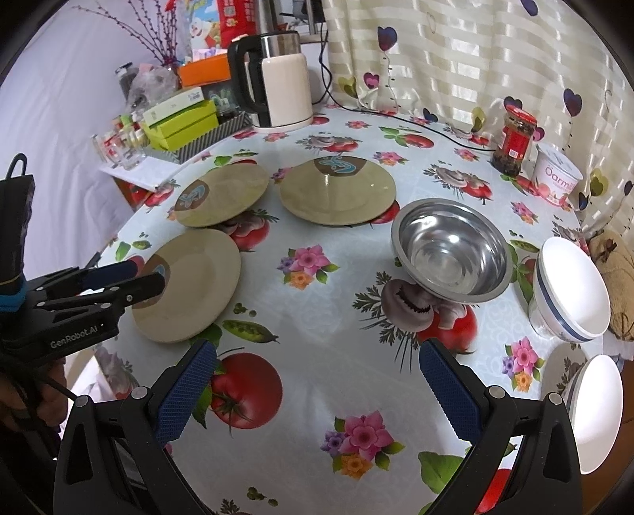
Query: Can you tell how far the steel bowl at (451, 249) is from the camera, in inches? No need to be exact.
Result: Looks like 9 inches.
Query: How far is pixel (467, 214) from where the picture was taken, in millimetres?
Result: Around 222 millimetres.
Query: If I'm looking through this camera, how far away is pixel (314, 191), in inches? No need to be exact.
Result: Depth: 12 inches.
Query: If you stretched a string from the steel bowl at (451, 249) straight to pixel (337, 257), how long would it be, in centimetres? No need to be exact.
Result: Roughly 13 centimetres.
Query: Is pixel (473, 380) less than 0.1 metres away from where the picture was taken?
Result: Yes.
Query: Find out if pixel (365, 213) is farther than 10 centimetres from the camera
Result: Yes.
